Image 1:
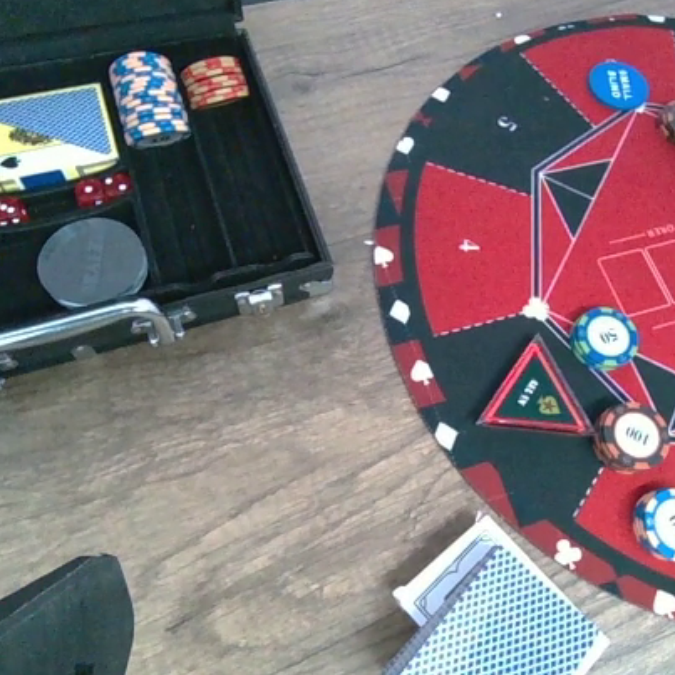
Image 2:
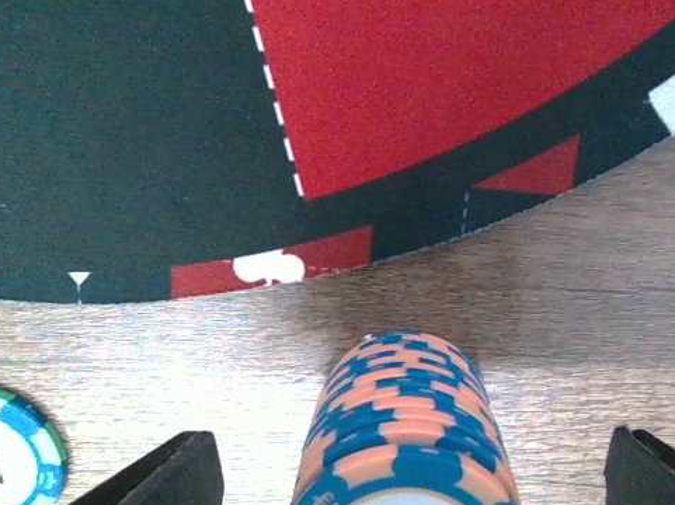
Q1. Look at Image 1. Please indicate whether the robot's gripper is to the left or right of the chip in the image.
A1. left

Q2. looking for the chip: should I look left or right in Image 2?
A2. left

